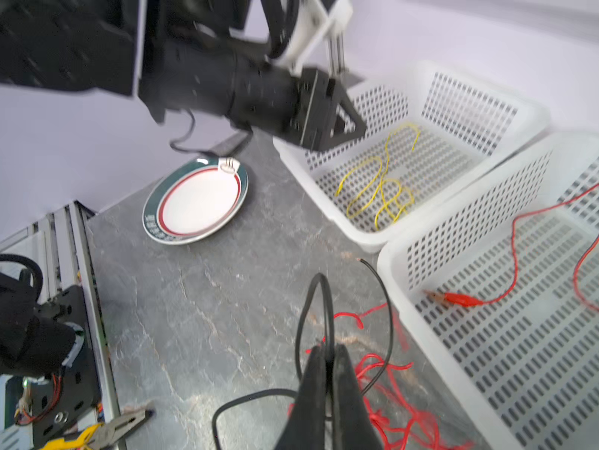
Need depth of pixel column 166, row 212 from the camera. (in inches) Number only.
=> 20.2
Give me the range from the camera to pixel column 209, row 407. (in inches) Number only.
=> 12.7
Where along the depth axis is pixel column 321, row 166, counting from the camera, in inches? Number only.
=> 18.9
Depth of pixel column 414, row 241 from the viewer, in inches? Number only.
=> 10.5
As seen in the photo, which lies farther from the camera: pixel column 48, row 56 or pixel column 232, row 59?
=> pixel column 232, row 59
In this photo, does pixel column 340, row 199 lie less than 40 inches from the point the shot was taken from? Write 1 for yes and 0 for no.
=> 1
